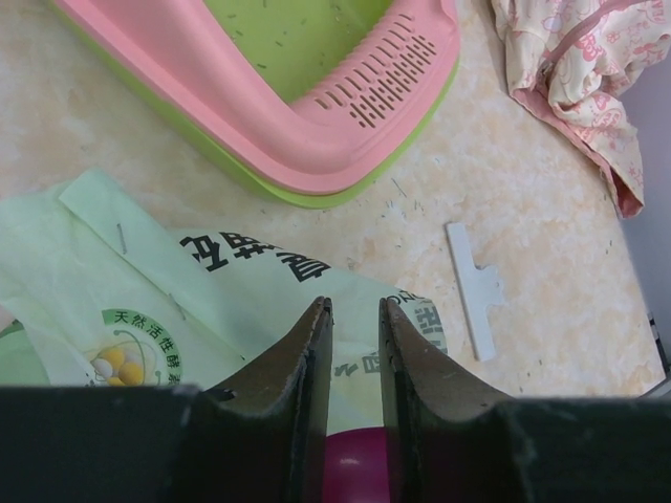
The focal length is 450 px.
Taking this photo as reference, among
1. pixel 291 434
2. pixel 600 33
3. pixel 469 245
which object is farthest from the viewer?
pixel 600 33

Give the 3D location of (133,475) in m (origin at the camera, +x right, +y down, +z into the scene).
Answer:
(-0.015, 0.016, 0.034)

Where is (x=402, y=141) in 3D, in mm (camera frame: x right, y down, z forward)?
(54, -88, 363)

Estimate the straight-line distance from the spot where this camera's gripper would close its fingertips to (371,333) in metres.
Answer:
0.057

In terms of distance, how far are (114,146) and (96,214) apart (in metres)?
0.206

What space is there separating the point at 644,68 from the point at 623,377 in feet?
1.381

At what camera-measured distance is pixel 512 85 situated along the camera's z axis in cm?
56.5

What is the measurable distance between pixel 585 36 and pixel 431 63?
269mm

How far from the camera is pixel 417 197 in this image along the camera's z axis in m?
0.478

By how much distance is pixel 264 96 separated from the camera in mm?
288

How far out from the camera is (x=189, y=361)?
17.6 cm

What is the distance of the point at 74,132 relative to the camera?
342 mm

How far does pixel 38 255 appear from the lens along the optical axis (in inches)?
6.52

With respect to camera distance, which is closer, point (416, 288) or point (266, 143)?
point (266, 143)

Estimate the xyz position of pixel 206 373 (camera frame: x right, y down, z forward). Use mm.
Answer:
(-51, 48, 179)

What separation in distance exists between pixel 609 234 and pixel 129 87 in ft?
2.020

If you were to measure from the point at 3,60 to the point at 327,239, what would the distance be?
27.6 cm

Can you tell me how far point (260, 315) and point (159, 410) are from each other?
0.570ft

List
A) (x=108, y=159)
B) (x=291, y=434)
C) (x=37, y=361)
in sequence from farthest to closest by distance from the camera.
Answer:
(x=108, y=159) > (x=37, y=361) > (x=291, y=434)

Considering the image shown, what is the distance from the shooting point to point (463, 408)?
0.066 metres

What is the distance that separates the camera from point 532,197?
0.560 m

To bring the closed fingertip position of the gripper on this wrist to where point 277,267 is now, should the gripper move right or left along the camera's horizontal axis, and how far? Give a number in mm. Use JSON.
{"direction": "left", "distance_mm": 36}

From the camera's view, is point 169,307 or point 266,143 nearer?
point 169,307

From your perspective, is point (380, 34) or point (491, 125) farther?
point (491, 125)

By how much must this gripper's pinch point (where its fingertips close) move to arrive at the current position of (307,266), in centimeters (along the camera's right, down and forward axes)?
(-2.1, -1.2, 8.2)

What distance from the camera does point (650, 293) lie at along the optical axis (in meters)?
0.673

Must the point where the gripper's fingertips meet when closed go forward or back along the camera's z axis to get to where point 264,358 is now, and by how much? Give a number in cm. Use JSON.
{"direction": "back", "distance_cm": 5.3}
